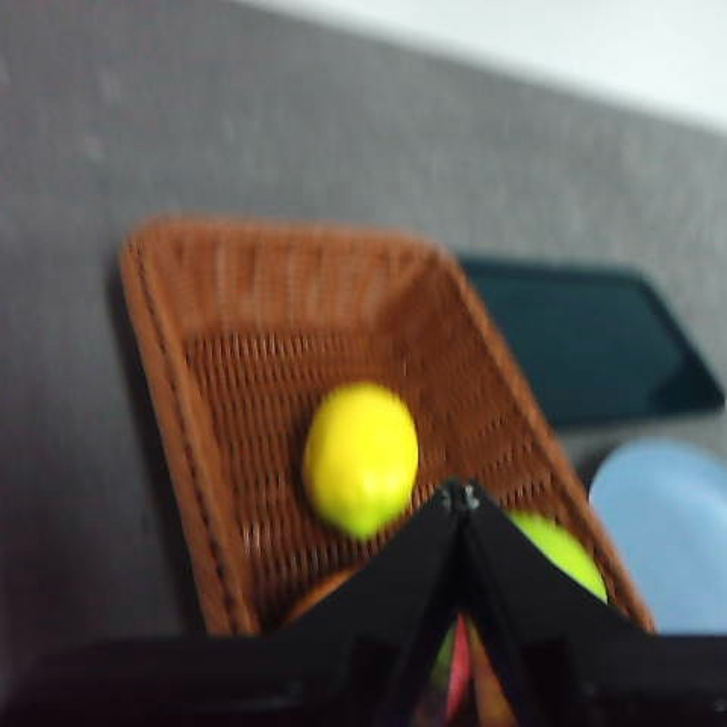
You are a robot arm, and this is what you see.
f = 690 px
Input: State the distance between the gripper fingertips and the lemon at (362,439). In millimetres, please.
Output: Roughly 200 mm.
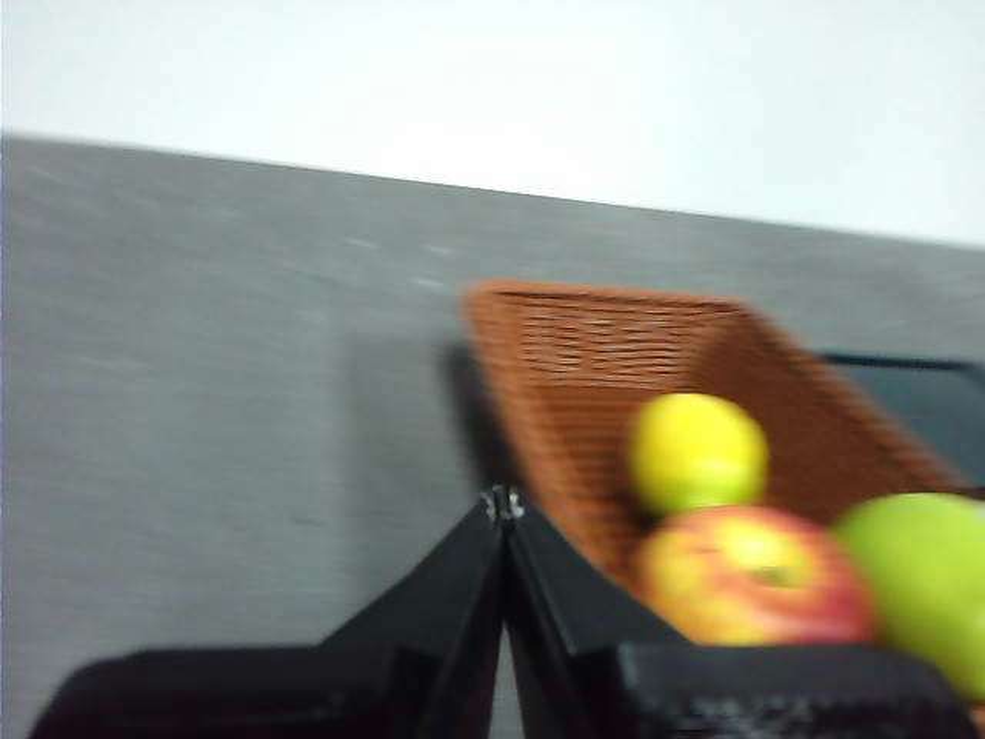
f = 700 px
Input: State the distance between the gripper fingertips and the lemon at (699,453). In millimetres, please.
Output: Roughly 187 mm.
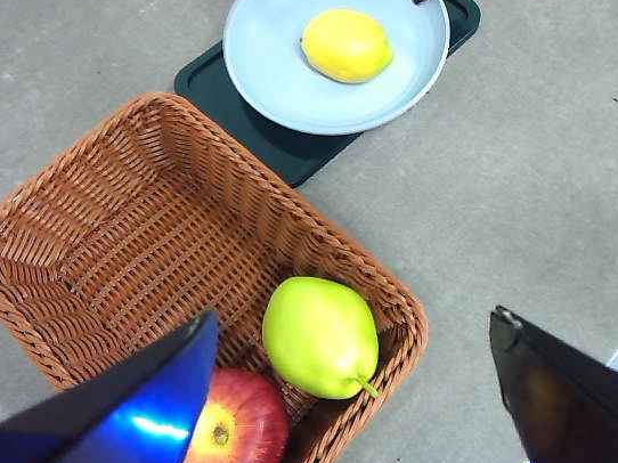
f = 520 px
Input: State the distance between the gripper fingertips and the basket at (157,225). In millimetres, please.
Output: Roughly 348 mm.
